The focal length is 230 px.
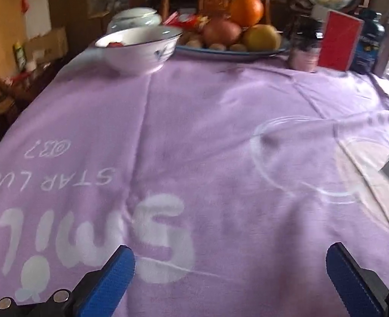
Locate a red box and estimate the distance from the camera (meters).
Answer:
[340, 39], 0.402 meters

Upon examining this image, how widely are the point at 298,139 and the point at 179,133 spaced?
0.13m

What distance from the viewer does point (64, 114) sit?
29.3 centimetres

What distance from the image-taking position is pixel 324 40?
16.26 inches

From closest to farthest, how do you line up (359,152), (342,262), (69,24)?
(342,262) < (359,152) < (69,24)

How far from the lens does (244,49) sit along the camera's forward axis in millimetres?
430

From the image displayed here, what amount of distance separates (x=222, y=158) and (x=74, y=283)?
170 millimetres

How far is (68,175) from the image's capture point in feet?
0.70

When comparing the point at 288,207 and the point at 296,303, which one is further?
the point at 288,207

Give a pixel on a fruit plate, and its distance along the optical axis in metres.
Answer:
(230, 49), 0.430 metres

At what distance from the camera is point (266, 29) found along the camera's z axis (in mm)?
424

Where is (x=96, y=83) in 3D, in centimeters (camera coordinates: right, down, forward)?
(-17.1, -12.8, 36.2)

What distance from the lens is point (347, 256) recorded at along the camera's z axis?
80 mm

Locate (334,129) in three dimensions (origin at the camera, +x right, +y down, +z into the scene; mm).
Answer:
(178, -41, 263)

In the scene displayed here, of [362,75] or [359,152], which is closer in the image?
[359,152]

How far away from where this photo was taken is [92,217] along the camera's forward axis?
6.95 inches

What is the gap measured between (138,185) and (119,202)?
0.02 metres

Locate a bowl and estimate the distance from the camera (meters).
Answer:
(137,48), 0.326 meters

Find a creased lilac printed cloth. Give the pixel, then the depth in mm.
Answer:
(216,119), 273 mm

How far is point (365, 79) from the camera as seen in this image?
0.43 meters

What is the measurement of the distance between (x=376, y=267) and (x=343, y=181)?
0.10m
